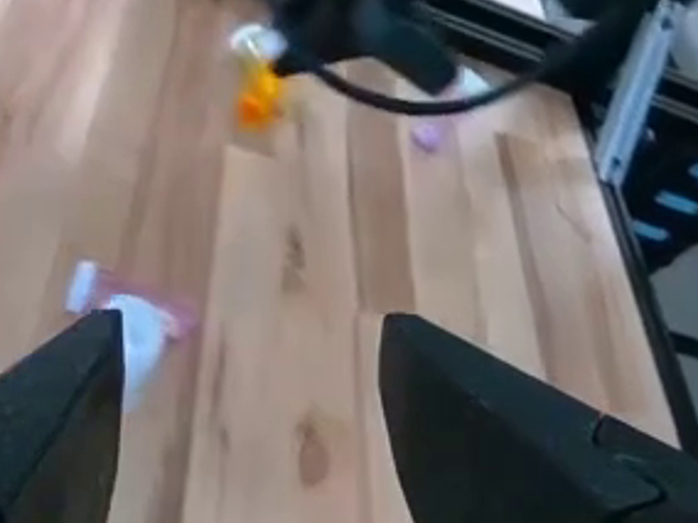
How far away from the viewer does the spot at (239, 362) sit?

About 0.421 m from the camera.

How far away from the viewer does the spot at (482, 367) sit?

About 0.092 m from the camera.

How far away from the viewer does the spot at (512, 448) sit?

About 0.077 m from the camera.

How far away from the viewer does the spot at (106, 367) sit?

About 0.086 m from the camera.

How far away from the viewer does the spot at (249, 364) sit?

About 0.423 m from the camera.

